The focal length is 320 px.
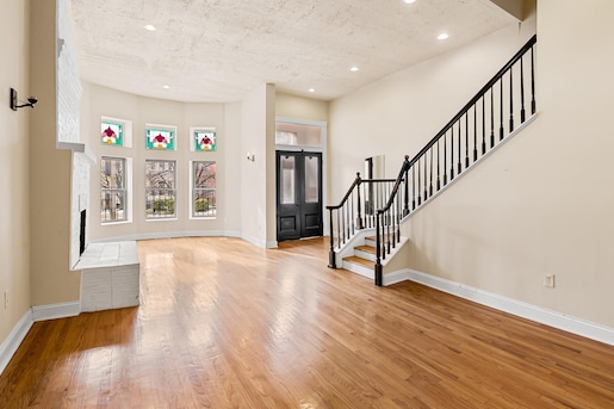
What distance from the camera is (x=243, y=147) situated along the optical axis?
26.7 ft

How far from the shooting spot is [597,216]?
8.63ft

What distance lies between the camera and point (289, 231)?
26.0ft

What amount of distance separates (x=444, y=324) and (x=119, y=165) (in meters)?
7.81

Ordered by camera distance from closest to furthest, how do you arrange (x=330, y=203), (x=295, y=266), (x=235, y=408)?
(x=235, y=408) < (x=295, y=266) < (x=330, y=203)

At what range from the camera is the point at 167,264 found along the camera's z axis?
5590 mm

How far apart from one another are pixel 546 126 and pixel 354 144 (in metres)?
4.53

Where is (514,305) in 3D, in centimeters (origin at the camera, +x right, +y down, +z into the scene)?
(218, 106, 323)

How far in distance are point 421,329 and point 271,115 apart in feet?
17.5

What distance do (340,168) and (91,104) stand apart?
5.69 m

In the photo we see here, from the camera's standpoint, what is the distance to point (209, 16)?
409cm

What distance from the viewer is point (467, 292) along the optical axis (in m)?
3.70

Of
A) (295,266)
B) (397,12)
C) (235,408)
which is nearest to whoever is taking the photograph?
(235,408)

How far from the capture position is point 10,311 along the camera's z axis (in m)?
2.66

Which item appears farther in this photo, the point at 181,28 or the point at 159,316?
the point at 181,28

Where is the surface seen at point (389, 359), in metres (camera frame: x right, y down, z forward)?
(0.64, 1.18, 2.43)

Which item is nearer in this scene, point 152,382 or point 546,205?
point 152,382

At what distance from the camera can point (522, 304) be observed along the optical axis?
316 cm

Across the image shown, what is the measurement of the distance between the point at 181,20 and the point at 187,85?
114 inches

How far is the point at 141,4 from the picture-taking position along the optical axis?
12.7 ft

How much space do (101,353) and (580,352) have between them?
12.6 feet

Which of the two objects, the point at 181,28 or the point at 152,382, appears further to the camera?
the point at 181,28

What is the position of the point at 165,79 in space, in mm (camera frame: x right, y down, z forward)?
(-2877, -2567, 6585)
